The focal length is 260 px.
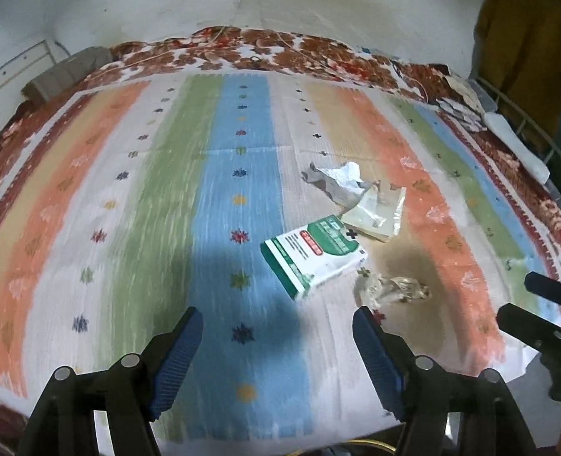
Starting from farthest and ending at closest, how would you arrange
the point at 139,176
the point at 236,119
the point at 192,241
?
the point at 236,119 > the point at 139,176 > the point at 192,241

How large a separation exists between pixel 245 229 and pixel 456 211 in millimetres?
398

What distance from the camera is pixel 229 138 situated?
438 millimetres

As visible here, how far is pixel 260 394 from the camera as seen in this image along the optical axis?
199 millimetres

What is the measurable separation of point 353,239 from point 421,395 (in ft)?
0.807

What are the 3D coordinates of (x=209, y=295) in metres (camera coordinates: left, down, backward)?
(0.075, 0.070, -0.256)

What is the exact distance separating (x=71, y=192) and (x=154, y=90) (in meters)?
0.398

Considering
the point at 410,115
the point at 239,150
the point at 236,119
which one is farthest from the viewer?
the point at 410,115

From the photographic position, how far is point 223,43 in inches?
32.14

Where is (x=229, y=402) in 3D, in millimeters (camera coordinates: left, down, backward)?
(47, 158, -191)

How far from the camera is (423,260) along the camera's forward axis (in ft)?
1.054

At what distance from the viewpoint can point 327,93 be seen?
0.643 m

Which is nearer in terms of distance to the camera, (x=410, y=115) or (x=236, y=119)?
(x=236, y=119)

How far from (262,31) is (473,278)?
1107mm

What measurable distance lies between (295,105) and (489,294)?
55.3 cm

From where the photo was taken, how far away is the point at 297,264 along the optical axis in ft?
0.862

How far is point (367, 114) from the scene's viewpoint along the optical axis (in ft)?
1.953

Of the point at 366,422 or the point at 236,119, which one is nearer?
the point at 366,422

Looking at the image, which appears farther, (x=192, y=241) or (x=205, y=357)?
(x=192, y=241)

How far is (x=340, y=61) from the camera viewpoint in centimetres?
82.7

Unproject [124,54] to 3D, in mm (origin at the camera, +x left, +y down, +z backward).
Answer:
(627, -724, -720)

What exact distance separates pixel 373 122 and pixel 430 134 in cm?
20.9

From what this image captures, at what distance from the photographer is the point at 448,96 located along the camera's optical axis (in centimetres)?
83.6
